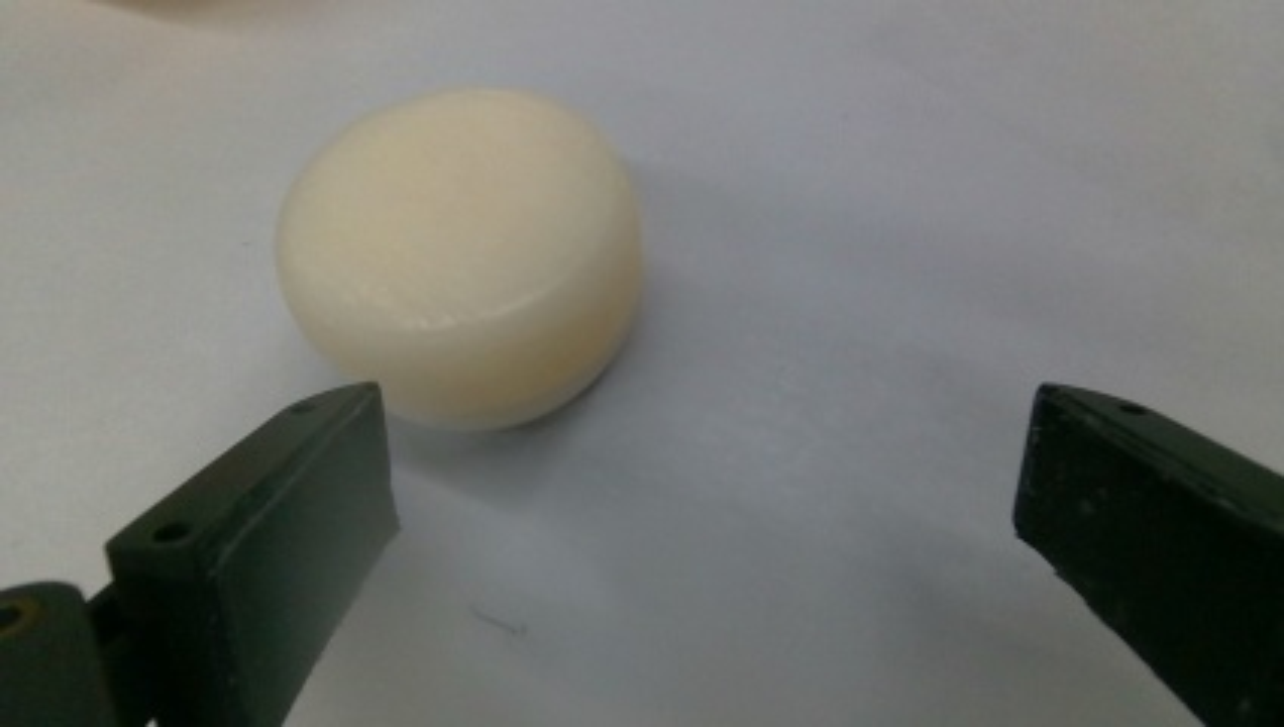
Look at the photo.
Q1. At which pixel can you see the puck, and how far away, in cm? Don't guess: give absent if it isn't shown.
A1. (461, 252), 11.0cm

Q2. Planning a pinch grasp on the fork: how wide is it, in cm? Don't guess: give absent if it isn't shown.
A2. absent

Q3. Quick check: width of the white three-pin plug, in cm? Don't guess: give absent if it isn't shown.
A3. absent

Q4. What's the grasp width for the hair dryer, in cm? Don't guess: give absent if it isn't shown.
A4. absent

